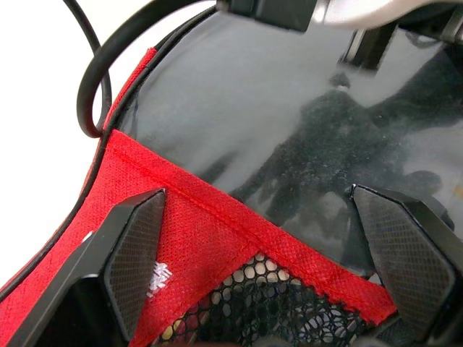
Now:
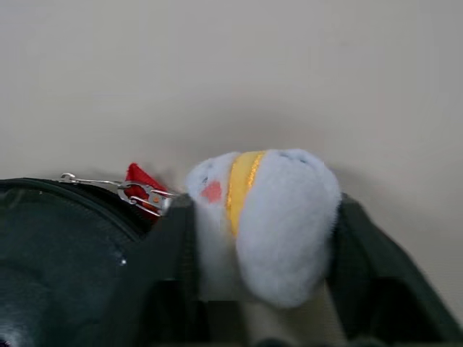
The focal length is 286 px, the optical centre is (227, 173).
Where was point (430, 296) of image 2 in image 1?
on the gripper
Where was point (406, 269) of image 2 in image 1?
on the gripper
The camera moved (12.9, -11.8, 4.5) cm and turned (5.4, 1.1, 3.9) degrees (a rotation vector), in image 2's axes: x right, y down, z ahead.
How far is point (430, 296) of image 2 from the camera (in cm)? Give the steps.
In image 1: it moves with the camera, so can't triangulate
Depth ~ 6.3 cm
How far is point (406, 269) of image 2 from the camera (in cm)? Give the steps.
In image 1: it moves with the camera, so can't triangulate
Depth ~ 6.5 cm
